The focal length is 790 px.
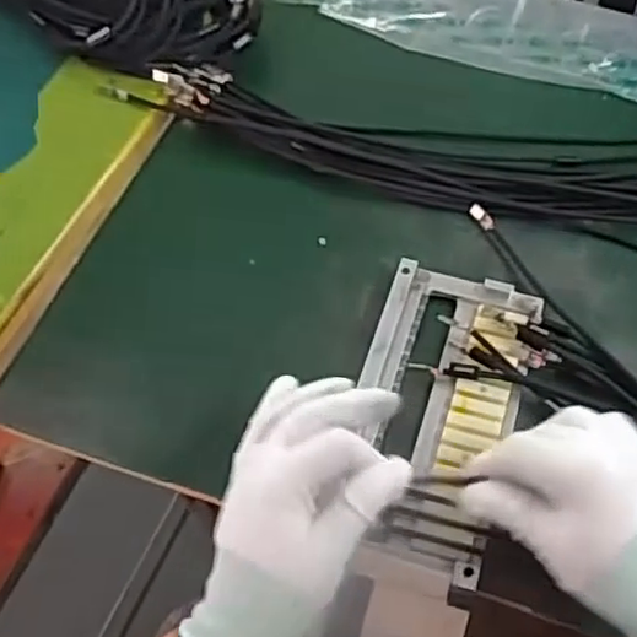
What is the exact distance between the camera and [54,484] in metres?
0.84

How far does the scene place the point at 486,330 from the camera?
1.612 feet

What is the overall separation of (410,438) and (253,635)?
0.16 meters

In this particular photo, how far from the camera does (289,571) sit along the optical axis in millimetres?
363

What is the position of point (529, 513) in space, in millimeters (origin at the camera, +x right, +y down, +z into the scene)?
(105, 96, 368)

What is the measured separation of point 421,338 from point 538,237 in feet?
0.38

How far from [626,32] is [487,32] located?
113mm

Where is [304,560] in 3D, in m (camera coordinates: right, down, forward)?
(-0.005, 0.115, 0.365)

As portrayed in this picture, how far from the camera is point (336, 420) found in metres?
0.40

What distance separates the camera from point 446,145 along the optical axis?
0.68 m

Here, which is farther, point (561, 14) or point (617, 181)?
point (561, 14)

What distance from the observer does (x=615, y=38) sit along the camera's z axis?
2.076 ft

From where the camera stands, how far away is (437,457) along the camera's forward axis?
460 mm

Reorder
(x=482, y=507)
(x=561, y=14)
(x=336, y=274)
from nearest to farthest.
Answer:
(x=482, y=507)
(x=336, y=274)
(x=561, y=14)

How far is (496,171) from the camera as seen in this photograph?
22.71 inches

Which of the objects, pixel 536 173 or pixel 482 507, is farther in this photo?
pixel 536 173

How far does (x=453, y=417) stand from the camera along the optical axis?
1.550ft

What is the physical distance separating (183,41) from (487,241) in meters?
0.28

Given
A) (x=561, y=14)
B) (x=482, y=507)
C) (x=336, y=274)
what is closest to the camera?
(x=482, y=507)

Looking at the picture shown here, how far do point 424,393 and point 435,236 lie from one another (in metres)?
0.12

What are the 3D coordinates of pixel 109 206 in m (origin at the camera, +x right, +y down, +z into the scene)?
(-0.138, -0.074, 0.572)
